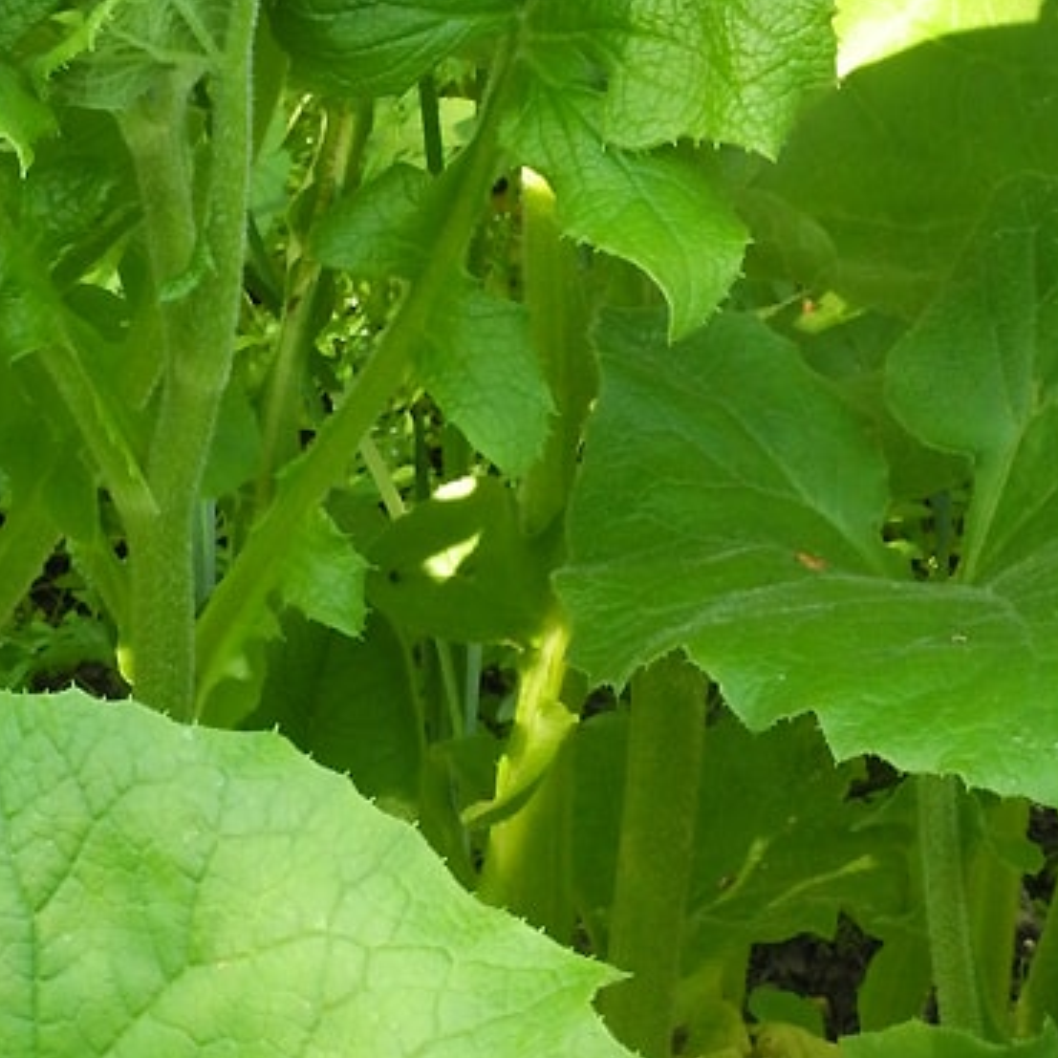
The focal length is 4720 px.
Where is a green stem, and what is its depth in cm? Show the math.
Location: (184, 371)
Edge pixels: (159, 706), (227, 44)
Span in pixels = sqrt((227 - 159)**2 + (706 - 44)**2) = 665 px
Actual span ~ 18.6 cm
Depth = focal length * actual span / span in pixels = 4720 * 18.6 / 665 = 132.0 cm
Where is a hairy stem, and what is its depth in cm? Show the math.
Location: (345, 422)
Edge pixels: (199, 698), (494, 127)
Span in pixels = sqrt((494 - 199)**2 + (698 - 127)**2) = 643 px
Actual span ~ 18.6 cm
Depth = focal length * actual span / span in pixels = 4720 * 18.6 / 643 = 136.5 cm
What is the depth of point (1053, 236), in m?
1.44
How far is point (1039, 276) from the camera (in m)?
1.45
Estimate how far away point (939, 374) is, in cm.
144.8
